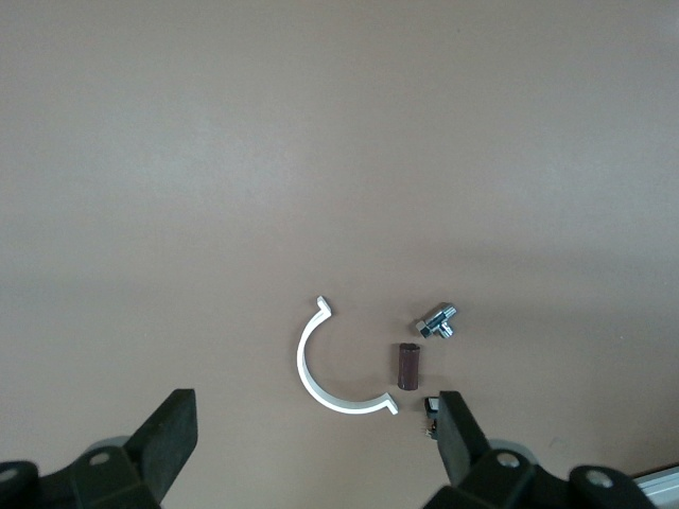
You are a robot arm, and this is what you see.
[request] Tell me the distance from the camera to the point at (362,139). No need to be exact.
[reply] 56 cm, roughly.
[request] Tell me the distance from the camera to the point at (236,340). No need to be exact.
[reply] It's about 60 cm away.
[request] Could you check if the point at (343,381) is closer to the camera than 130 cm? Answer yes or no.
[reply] Yes.
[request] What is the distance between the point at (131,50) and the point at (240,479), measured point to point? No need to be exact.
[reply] ~64 cm
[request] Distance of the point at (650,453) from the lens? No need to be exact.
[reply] It's 61 cm away.
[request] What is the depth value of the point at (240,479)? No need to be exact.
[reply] Looks like 63 cm.
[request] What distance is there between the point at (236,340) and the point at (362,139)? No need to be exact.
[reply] It's about 34 cm.
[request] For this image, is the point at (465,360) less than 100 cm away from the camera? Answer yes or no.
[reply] Yes.
